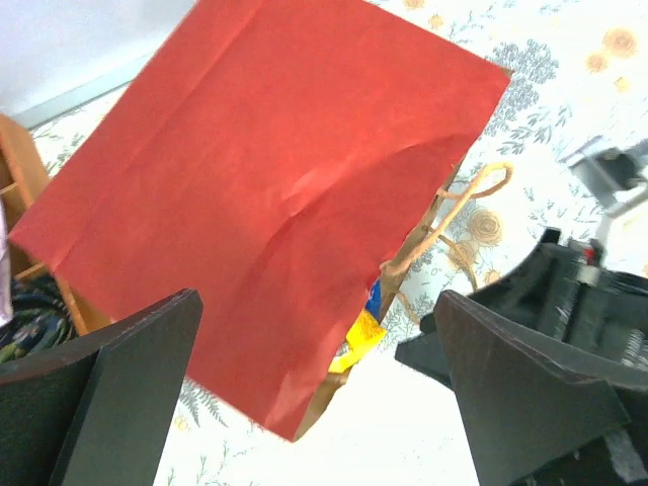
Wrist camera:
does the bag near (235, 179) fall within 8.5 cm of gripper tips
Answer yes or no. no
